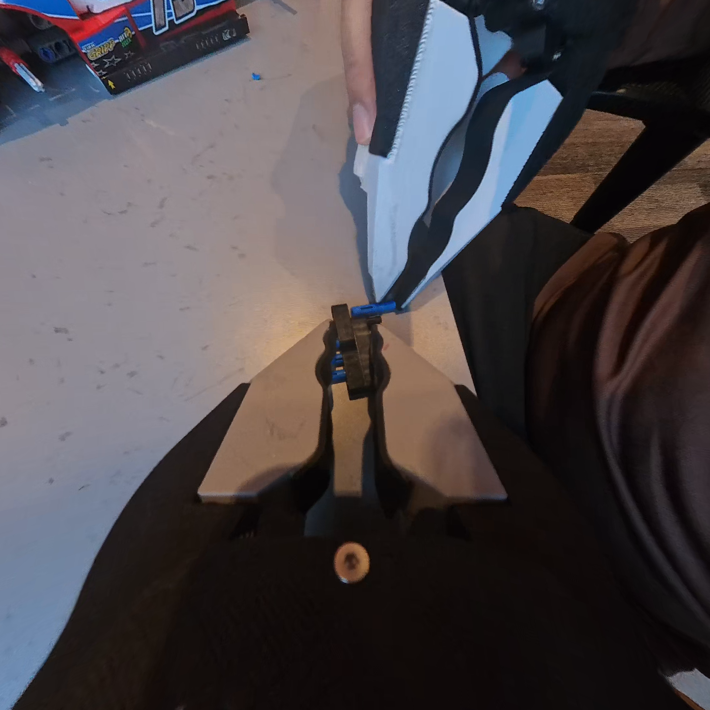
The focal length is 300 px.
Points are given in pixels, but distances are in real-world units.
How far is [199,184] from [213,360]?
101 millimetres

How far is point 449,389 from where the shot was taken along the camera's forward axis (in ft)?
0.303

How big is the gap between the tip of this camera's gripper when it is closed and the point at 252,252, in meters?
0.068

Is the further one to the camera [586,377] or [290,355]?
[586,377]

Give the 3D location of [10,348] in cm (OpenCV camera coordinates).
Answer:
(-15.3, -0.3, 13.2)

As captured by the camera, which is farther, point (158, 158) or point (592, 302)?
point (592, 302)

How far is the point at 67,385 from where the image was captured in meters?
0.132

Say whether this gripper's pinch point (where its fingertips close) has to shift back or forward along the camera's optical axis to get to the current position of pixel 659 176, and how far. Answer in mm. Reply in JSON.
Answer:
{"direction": "forward", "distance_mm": 174}

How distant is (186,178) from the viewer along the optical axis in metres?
0.165

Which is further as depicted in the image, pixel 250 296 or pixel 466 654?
pixel 250 296

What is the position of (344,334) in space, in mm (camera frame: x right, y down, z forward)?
(-5, -10, 147)

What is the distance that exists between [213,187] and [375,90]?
4.06 inches

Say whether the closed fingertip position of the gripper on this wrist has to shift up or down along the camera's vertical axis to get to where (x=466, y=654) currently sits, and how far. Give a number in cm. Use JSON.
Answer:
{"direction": "down", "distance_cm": 5.6}

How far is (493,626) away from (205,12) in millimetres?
301

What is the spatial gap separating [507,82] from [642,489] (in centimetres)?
22.3

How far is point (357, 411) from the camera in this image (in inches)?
5.78

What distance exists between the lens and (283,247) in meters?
0.163

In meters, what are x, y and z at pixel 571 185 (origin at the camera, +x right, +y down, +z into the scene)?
(0.811, -0.634, 1.114)

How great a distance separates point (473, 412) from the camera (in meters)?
0.084

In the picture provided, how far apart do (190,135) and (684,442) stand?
0.322m

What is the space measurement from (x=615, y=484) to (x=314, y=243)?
234 millimetres

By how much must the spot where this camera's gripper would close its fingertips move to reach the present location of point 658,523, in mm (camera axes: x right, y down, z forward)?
(173, 111, 18)

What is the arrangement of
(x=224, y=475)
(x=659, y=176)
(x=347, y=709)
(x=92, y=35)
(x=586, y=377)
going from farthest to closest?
(x=659, y=176) > (x=586, y=377) > (x=92, y=35) > (x=224, y=475) > (x=347, y=709)

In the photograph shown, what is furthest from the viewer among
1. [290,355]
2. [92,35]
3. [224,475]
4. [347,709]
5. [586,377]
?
[586,377]

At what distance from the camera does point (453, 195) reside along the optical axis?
133 millimetres

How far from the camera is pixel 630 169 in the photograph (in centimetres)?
33.4

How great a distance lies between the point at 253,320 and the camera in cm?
15.1
